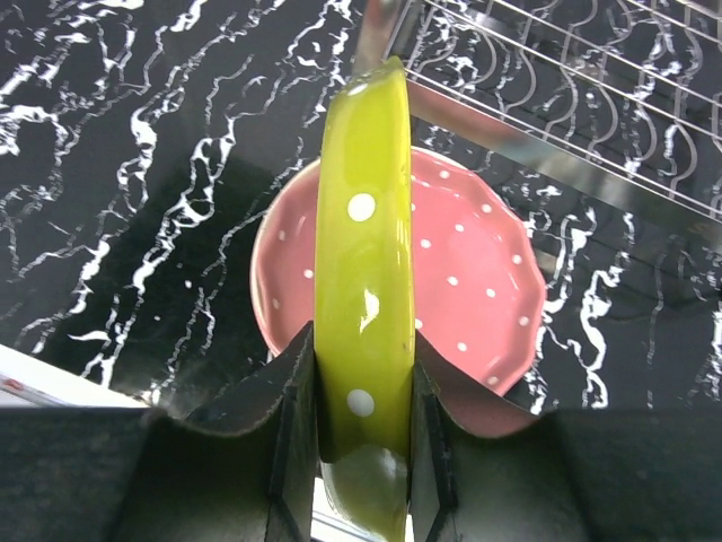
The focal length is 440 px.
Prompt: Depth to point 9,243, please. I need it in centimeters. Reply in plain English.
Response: The camera is separated from point 9,243 by 29.2 centimeters.

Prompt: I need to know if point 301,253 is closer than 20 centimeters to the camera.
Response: No

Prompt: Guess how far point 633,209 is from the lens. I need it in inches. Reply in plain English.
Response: The distance between the lens and point 633,209 is 15.9 inches.

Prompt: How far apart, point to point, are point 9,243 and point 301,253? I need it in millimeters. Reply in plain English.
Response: The distance separating point 9,243 and point 301,253 is roughly 195 millimeters.

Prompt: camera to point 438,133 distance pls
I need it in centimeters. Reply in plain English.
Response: Looking through the camera, point 438,133 is about 39.1 centimeters away.

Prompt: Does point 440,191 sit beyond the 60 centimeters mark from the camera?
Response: No

